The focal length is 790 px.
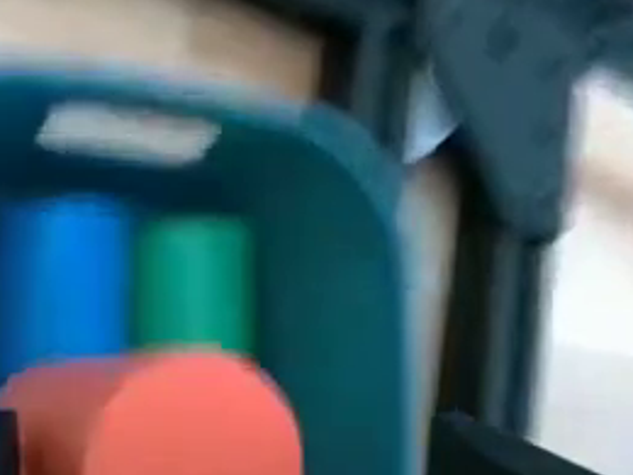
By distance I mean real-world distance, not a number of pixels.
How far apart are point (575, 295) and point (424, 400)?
0.248ft

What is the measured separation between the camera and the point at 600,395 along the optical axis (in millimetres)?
275

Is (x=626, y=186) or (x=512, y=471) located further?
(x=626, y=186)

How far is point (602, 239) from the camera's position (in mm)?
285

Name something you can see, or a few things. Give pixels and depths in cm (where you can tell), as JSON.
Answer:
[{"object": "dark teal plastic bin", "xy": [363, 227], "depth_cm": 15.9}, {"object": "red wooden cylinder", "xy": [164, 468]}]

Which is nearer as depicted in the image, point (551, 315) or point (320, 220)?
point (320, 220)

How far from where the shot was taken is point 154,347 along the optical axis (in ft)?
0.535

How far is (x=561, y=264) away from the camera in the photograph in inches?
10.66

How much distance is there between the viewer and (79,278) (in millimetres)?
152

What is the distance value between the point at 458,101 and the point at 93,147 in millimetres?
111

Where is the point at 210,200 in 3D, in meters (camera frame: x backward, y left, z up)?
(-0.174, 0.023, 0.008)

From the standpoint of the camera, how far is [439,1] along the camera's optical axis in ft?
0.733

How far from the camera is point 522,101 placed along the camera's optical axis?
0.776ft

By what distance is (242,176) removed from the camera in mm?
162

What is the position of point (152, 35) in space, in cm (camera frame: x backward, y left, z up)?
(-19.5, 4.1, 5.0)

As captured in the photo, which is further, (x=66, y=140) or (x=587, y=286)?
(x=587, y=286)

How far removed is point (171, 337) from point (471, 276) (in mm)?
99
